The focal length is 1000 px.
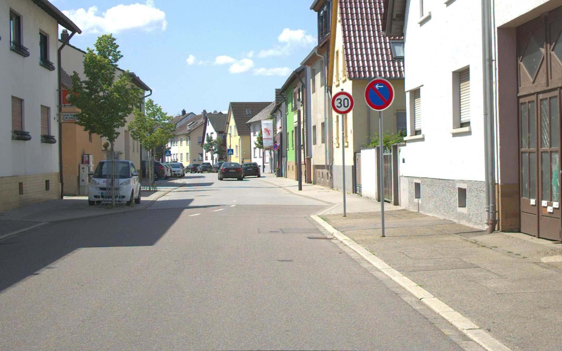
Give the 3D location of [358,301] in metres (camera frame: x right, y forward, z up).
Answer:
(0.86, 10.89, -1.40)

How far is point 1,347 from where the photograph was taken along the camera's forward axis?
8.27 m

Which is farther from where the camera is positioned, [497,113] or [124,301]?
[497,113]

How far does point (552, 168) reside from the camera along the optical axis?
16.4m

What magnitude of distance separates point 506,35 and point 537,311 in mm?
9024

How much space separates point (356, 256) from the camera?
16.2 m

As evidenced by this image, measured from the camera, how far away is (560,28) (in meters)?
15.7

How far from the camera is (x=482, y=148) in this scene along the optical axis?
19641mm

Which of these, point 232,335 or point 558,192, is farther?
point 558,192

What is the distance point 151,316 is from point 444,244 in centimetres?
842

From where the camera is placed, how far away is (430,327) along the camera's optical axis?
30.1ft

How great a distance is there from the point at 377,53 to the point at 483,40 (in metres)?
23.1

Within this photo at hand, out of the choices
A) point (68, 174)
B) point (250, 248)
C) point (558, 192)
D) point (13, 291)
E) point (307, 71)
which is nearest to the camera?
point (13, 291)

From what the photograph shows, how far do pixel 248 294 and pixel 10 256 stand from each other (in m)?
6.76

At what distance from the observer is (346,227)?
22187mm

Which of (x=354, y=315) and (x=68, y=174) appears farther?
(x=68, y=174)

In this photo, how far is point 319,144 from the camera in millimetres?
63778

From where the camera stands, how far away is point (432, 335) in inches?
347

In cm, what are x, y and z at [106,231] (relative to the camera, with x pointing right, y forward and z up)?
(-383, 2225, -131)

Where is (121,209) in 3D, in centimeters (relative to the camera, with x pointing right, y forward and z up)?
(-489, 3114, -116)

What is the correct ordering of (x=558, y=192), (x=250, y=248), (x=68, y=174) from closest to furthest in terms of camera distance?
1. (x=558, y=192)
2. (x=250, y=248)
3. (x=68, y=174)

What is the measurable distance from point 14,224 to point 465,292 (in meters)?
16.0

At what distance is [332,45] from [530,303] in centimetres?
3999
